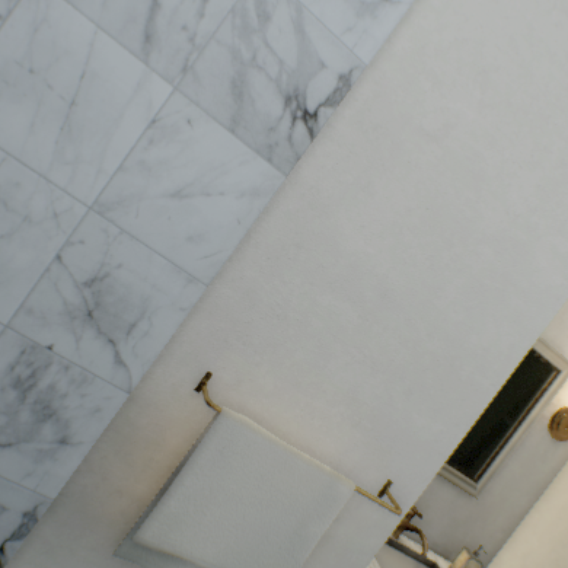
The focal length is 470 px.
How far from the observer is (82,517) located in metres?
0.92

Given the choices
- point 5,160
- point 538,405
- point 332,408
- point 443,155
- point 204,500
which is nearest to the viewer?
point 5,160

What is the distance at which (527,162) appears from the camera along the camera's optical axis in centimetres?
98

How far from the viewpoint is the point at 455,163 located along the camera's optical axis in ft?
3.10

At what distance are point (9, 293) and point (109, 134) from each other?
0.32 metres

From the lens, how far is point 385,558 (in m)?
1.73

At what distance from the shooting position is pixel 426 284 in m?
0.99

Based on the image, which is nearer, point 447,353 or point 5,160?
point 5,160

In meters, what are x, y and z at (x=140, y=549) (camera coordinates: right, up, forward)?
(-0.27, -0.50, 0.88)

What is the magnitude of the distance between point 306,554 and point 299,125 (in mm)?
828

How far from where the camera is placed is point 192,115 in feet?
2.62

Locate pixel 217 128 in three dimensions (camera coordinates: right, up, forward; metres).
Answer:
(-0.12, 0.27, 0.81)

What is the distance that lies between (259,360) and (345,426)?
0.25m

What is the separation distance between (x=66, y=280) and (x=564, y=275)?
105 centimetres

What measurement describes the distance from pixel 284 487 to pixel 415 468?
0.36 meters

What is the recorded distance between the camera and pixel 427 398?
1.05m

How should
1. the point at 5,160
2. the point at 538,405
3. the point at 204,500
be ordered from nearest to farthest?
the point at 5,160 < the point at 204,500 < the point at 538,405

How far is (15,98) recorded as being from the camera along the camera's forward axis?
2.40 ft

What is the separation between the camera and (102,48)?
2.44 ft

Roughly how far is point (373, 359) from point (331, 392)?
0.11 m

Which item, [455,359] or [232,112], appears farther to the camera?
[455,359]

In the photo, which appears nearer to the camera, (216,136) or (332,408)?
(216,136)

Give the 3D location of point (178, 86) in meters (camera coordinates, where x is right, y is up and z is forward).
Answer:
(-0.18, 0.34, 0.78)
